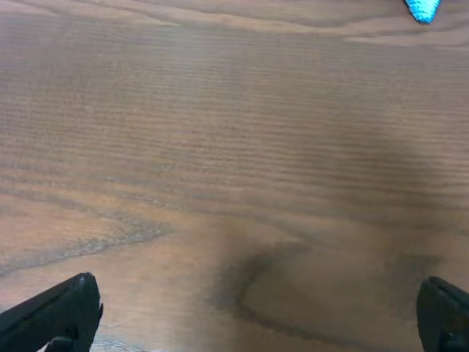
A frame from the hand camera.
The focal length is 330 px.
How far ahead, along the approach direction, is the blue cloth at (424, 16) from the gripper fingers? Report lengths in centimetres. Approximately 24.5cm.
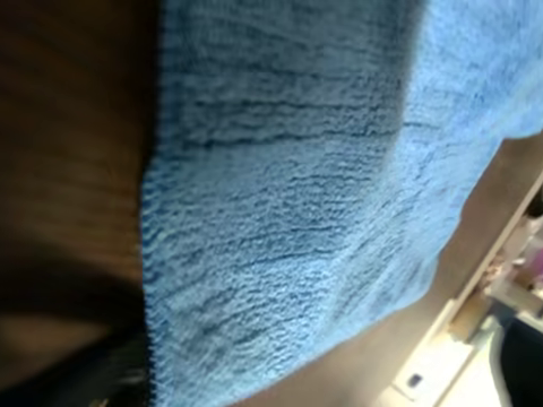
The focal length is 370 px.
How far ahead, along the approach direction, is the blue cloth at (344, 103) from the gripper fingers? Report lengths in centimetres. Approximately 3.2cm.
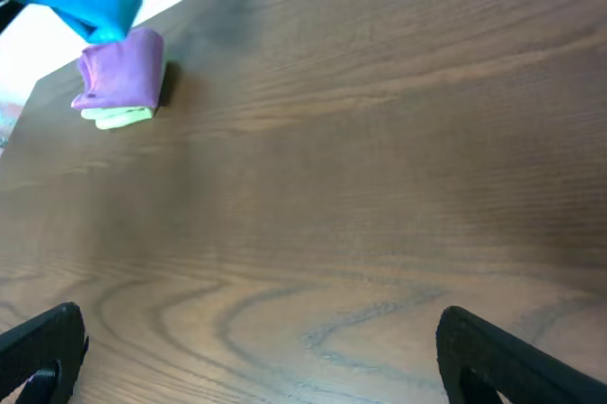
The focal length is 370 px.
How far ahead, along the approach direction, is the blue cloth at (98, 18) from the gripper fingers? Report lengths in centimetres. Approximately 33.2cm.
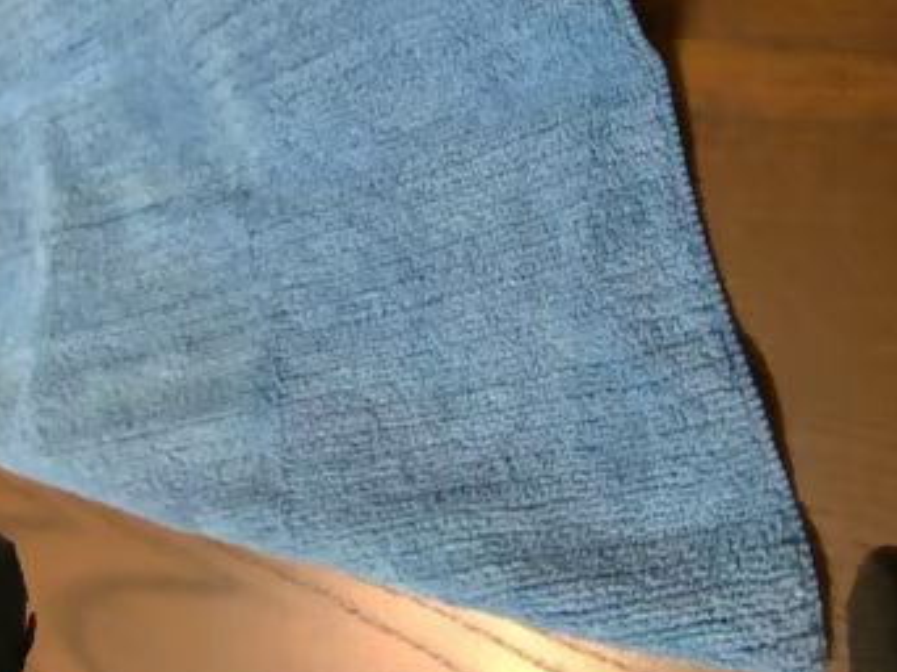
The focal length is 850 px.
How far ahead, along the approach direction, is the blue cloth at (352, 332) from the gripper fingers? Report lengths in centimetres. Approximately 17.1cm.
